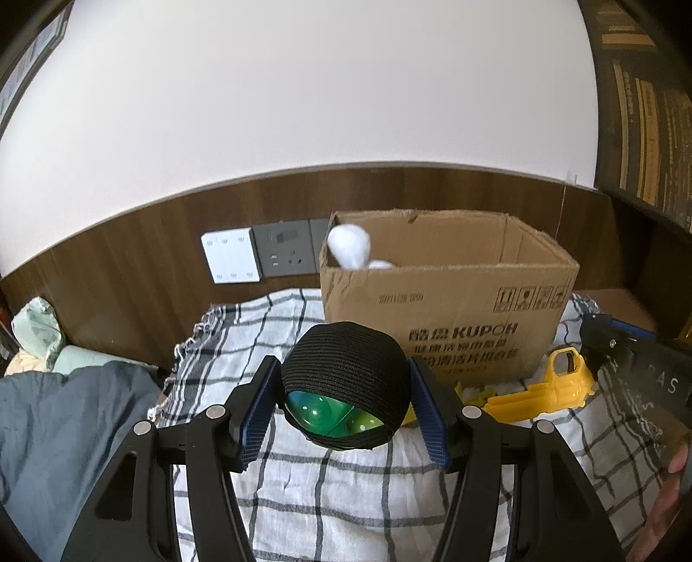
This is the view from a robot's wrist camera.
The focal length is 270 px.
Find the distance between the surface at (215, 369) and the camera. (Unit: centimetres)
31.4
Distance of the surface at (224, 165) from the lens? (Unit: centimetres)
35.9
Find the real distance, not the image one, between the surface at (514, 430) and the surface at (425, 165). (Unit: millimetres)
346
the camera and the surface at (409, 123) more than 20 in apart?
No
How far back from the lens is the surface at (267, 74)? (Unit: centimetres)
28.0
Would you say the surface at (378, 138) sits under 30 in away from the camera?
Yes
